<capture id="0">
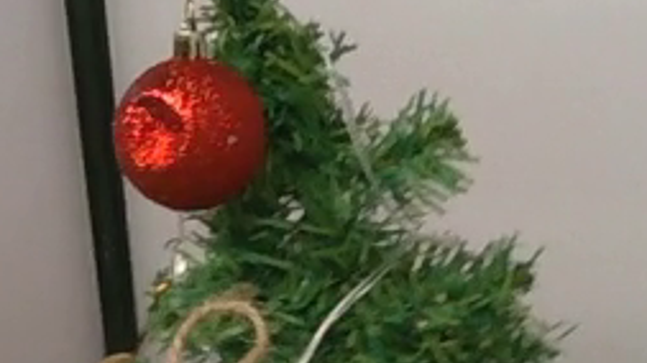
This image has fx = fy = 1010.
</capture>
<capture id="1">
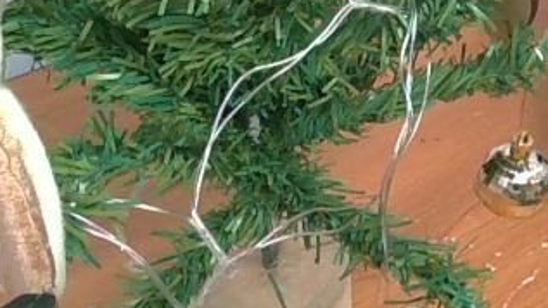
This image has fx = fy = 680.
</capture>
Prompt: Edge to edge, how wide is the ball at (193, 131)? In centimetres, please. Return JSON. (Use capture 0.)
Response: {"estimate_cm": 5}

